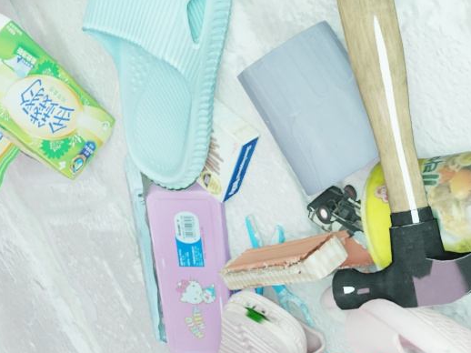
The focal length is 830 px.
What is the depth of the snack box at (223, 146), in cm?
76.6
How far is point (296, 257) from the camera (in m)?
0.659
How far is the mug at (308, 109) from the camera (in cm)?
63.6
